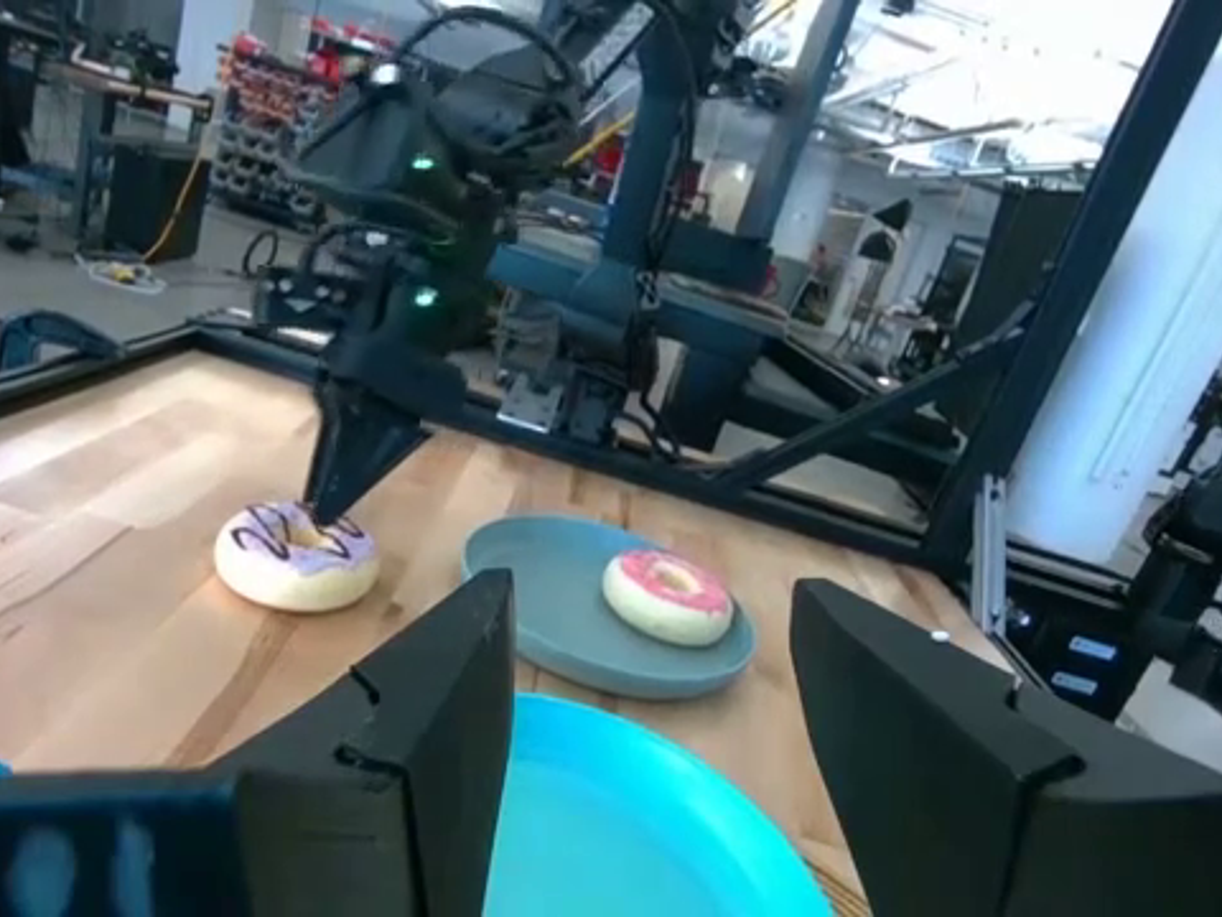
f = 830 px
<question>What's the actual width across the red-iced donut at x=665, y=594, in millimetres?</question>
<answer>77 millimetres</answer>
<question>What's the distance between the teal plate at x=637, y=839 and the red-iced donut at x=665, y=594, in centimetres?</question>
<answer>17.9 centimetres</answer>
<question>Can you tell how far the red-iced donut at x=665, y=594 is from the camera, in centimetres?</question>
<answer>48.7 centimetres</answer>
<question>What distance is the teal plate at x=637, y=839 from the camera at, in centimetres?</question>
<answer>32.6 centimetres</answer>
